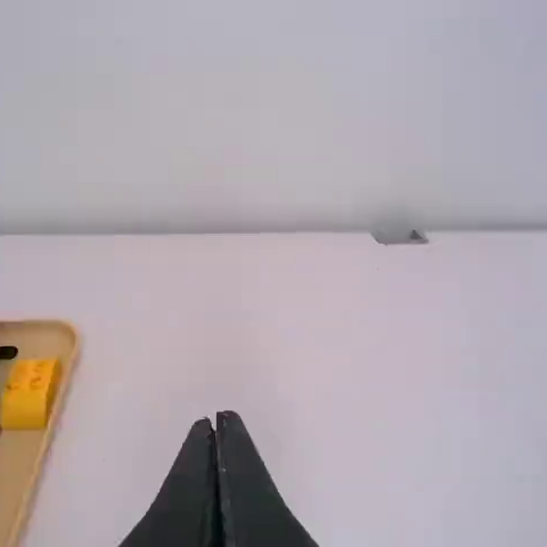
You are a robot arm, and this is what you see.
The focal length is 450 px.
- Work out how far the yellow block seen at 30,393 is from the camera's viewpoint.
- It's roughly 12.4 in from the lens.
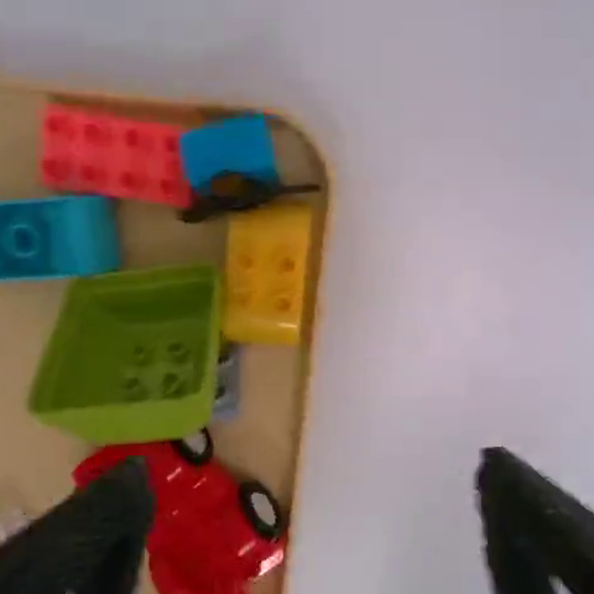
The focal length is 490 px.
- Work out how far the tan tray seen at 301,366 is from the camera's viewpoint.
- It's roughly 8.6 in from the lens.
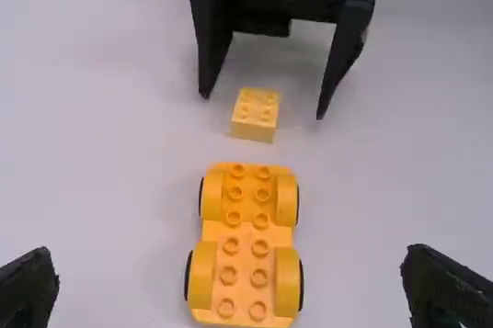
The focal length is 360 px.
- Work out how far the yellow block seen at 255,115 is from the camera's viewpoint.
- It's roughly 10.3 in from the lens.
